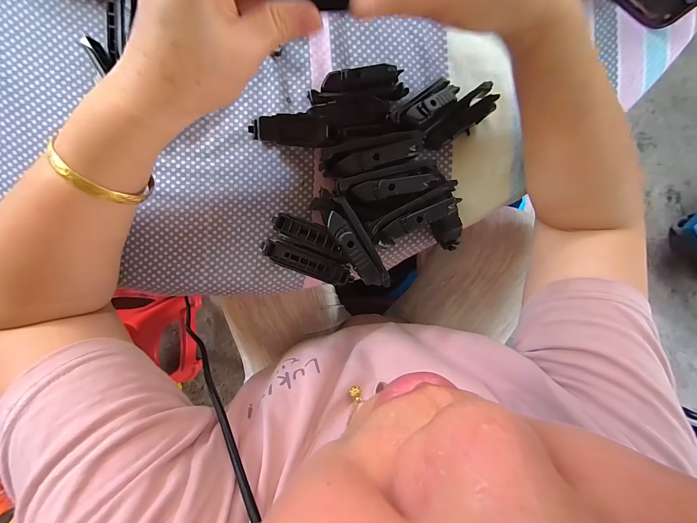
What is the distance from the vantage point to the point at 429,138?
243mm

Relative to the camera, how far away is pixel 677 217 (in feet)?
3.932

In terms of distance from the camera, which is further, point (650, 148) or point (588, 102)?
point (650, 148)

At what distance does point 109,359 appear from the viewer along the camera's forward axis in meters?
0.203

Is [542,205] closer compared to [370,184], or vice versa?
[370,184]

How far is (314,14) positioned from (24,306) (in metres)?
0.259

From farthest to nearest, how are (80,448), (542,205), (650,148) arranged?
(650,148)
(542,205)
(80,448)

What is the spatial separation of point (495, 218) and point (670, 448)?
0.255m

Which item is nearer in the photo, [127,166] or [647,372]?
[127,166]

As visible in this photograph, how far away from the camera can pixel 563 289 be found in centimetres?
24.6

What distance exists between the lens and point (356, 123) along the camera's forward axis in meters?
0.228

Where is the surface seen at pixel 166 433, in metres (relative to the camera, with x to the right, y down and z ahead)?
(-0.117, 0.111, 0.190)

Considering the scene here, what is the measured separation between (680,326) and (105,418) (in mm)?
1976

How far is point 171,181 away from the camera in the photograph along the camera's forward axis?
0.249 metres

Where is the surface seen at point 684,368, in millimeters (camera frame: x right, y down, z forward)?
(1535, 491, 1351)

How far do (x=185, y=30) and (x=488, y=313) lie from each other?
1.313ft

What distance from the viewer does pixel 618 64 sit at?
27.5 cm

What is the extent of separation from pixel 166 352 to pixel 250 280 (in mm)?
1006

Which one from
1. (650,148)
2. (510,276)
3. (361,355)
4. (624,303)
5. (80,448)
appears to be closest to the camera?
(80,448)

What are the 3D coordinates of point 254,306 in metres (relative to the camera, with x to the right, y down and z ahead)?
(-0.106, 0.052, 0.336)

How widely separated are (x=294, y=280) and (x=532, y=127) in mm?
234

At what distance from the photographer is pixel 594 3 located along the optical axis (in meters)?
0.267

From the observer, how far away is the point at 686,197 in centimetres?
120.9
